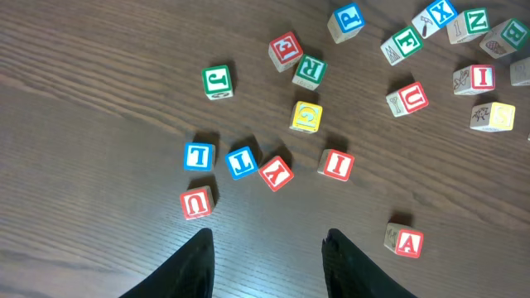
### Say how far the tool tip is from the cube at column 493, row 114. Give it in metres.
The gap is 0.362m.

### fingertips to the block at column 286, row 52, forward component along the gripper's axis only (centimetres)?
25.7cm or so.

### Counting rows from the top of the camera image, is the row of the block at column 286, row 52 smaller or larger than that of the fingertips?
The row number is smaller for the block at column 286, row 52.

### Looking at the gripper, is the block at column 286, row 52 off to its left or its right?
Right!

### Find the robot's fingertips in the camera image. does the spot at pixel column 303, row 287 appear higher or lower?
The spot at pixel column 303, row 287 is lower in the camera image.

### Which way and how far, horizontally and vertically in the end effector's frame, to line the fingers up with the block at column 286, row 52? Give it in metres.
Go 0.022m right and 0.036m up.

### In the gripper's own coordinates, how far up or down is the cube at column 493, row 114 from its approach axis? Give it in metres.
Shift 0.031m down.

